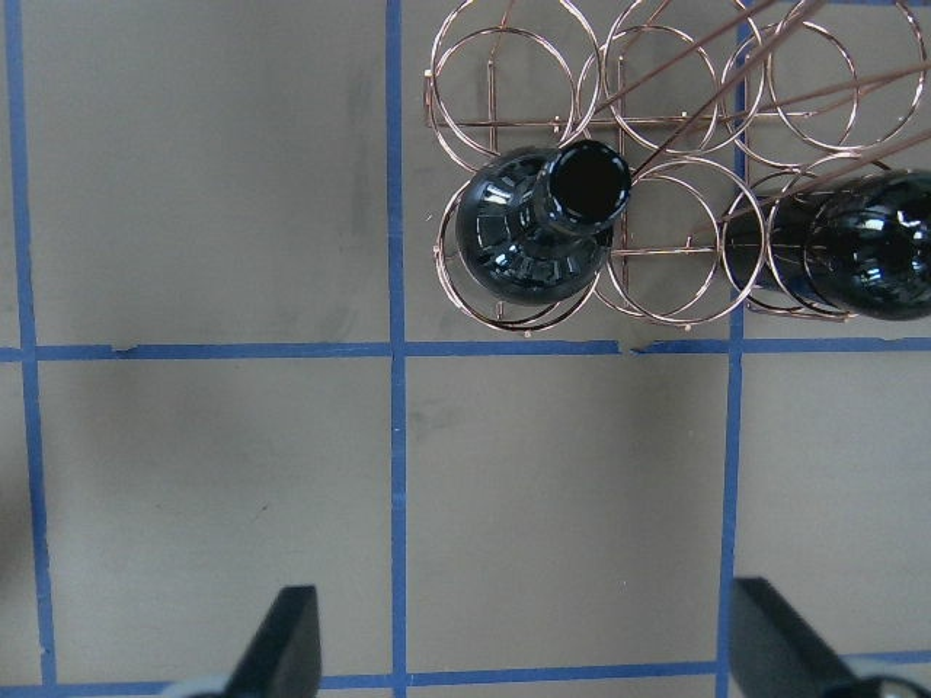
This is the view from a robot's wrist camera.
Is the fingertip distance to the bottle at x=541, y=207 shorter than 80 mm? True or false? False
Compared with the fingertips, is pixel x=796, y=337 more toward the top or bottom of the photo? Top
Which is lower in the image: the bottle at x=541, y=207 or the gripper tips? The gripper tips
